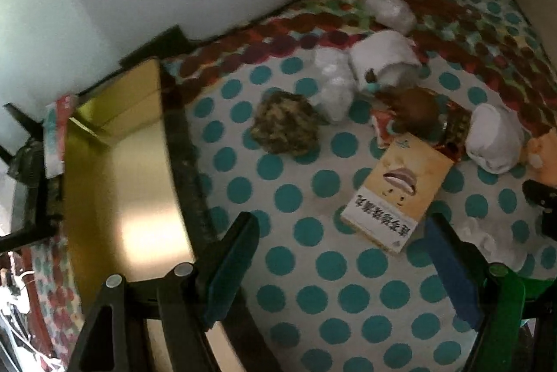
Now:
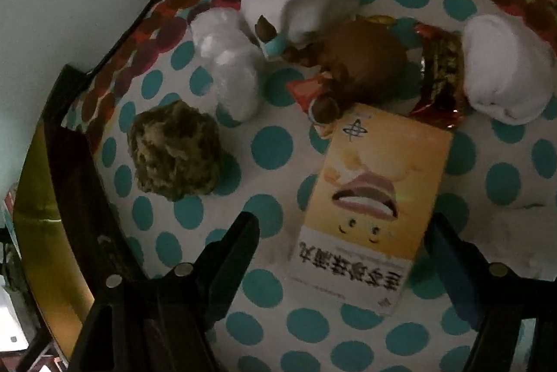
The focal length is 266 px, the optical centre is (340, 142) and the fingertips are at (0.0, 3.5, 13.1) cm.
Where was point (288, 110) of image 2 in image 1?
[360, 126]
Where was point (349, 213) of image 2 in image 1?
[390, 186]
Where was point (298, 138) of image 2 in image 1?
[362, 144]
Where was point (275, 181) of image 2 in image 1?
[341, 165]
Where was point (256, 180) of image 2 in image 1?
[328, 161]
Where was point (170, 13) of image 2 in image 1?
[283, 30]
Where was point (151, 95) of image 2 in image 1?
[258, 82]
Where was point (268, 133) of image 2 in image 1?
[344, 136]
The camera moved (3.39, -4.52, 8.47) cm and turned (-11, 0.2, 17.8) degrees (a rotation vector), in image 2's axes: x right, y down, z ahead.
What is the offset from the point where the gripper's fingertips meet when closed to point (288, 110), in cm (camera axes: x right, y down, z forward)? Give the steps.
In image 1: (360, 126)
Lens distortion: small
With the camera's turn undone = (360, 126) rotated by (11, -0.2, -17.8) degrees = (346, 69)
Parallax in x = 346 − 288 = 58 px
Pixels from centre = 346 − 340 = 6 px
Depth = (focal length × move right − pixels from centre × move ahead) ÷ parallax = (266 × 3.39 − 6 × 8.47) ÷ 58 = (901.74 − 50.82) ÷ 58 = 850.92 ÷ 58 = 14.7 cm
Right of the camera = (x − centre x) × depth ÷ focal length = (288 − 340) × 14.7 ÷ 266 = -2.9 cm
Down from the camera = (y − centre y) × depth ÷ focal length = (110 − 142) × 14.7 ÷ 266 = -1.8 cm
Offset = (right, down, depth) − fingertips = (-2.9, -1.8, 14.7) − (0.0, 3.5, 13.1) = (-2.9, -5.3, 1.6) cm
Between the fingers? no
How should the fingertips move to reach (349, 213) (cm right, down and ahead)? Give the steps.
In image 1: (390, 186)
Lens distortion: small
With the camera's turn undone = (390, 186) rotated by (11, -0.2, -17.8) degrees = (392, 118)
Parallax in y = 118 − 213 = -95 px
Pixels from centre = 118 − 142 = -24 px
Depth = (focal length × move down − pixels from centre × move ahead) ÷ parallax = (266 × (-4.52) − (-24) × 8.47) ÷ (-95) = (-1202.32 − (-203.28)) ÷ (-95) = -999.04 ÷ (-95) = 10.5 cm
Right of the camera = (x − centre x) × depth ÷ focal length = (349 − 340) × 10.5 ÷ 266 = 0.4 cm
Down from the camera = (y − centre y) × depth ÷ focal length = (213 − 142) × 10.5 ÷ 266 = 2.8 cm
Offset = (right, down, depth) − fingertips = (0.4, 2.8, 10.5) − (0.0, 3.5, 13.1) = (0.4, -0.7, -2.6) cm
Between the fingers? maybe
